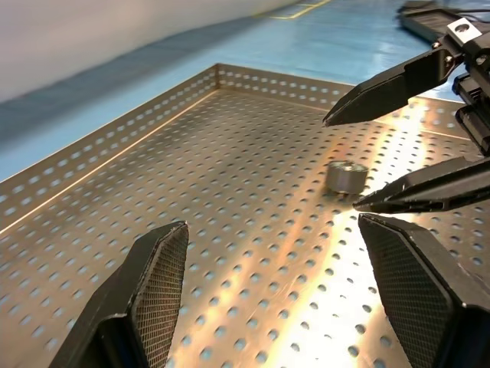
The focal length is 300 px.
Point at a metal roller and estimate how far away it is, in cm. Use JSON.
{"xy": [346, 175], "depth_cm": 26.2}
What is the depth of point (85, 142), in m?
0.315
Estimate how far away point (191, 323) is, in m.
0.193
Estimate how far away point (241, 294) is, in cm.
20.8
